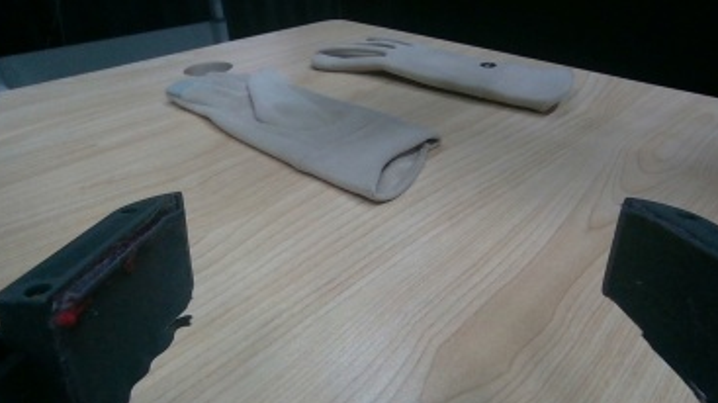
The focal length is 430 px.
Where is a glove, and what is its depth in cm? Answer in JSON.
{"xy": [511, 83], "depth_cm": 34.8}
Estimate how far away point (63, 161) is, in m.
0.281
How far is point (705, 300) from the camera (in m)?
0.066
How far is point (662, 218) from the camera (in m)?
0.076
